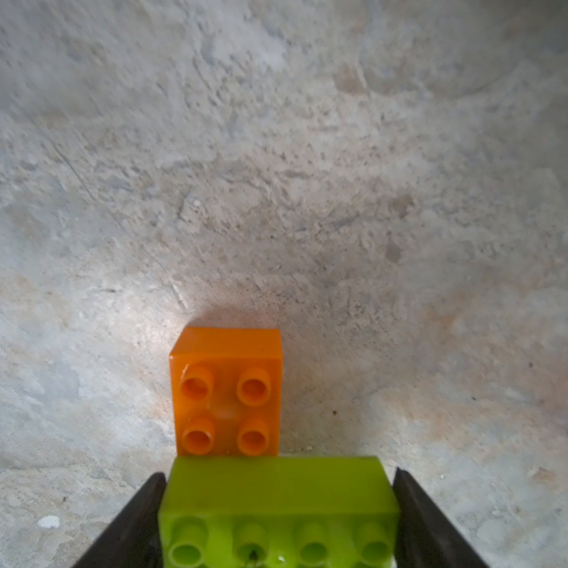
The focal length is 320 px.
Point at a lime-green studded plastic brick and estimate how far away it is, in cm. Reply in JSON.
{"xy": [273, 513], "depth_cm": 7.5}
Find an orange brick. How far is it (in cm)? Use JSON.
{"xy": [225, 364], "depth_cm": 8.5}
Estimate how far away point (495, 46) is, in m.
0.084
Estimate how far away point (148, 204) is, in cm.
9.4
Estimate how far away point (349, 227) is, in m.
0.098
